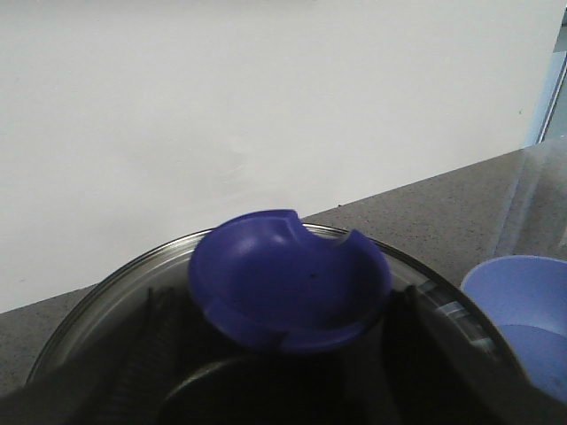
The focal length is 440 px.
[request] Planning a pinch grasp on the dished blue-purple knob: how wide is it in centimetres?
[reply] around 5.3 cm
